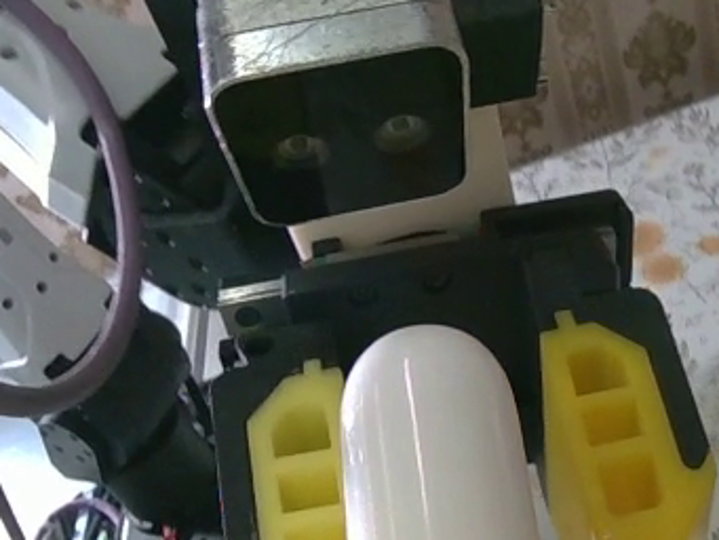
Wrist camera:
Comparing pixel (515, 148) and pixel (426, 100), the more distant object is pixel (515, 148).
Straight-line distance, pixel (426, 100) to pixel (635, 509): 0.081 meters.
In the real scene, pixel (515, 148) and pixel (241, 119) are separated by 0.673 meters, point to point.
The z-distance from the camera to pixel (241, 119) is 0.136 meters.
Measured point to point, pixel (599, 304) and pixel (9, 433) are 0.631 meters apart.
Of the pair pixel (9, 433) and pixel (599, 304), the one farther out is pixel (9, 433).
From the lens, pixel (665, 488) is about 0.140 meters away.
